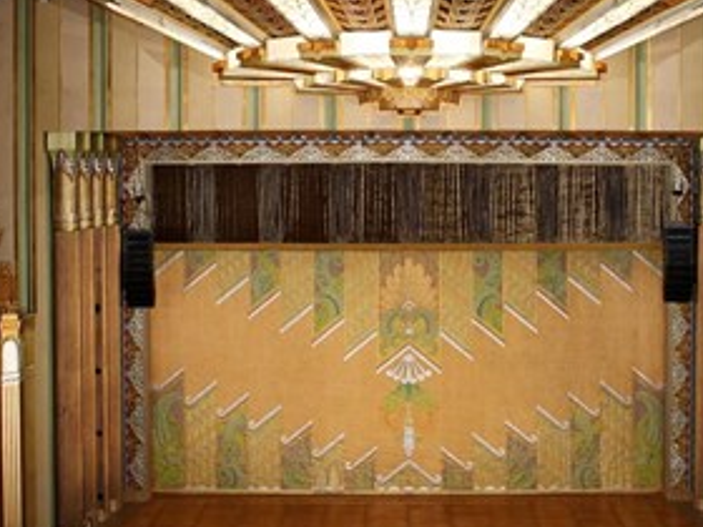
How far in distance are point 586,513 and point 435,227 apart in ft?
14.1

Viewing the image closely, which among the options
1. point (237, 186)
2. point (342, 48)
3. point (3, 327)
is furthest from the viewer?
point (237, 186)

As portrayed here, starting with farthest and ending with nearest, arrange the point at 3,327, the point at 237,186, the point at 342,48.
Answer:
the point at 237,186
the point at 3,327
the point at 342,48

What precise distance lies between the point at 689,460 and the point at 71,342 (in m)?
8.25

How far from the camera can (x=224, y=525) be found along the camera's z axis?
14.2 metres

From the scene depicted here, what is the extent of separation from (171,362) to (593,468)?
602cm

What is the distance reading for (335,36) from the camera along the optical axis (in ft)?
27.4

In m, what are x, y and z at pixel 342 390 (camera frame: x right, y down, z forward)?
(-0.11, 1.74, 15.12)

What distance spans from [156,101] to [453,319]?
5.00 metres

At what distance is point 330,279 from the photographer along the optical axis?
49.1ft

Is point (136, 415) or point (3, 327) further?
point (136, 415)

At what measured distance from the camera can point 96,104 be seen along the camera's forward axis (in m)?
13.0

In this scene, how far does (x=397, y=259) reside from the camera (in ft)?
48.8

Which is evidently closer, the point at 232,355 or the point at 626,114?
the point at 626,114

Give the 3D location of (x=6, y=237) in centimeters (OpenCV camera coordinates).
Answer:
(-404, -32, 1290)

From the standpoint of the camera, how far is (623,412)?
14913 mm

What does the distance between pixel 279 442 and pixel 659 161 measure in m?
6.41

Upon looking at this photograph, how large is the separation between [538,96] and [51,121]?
5845mm

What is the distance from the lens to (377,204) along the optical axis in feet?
47.3

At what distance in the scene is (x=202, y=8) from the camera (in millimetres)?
8136

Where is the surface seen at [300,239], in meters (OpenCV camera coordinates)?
(-0.69, -0.33, 14.62)

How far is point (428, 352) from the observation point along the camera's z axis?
49.3ft

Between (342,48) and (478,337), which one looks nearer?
(342,48)
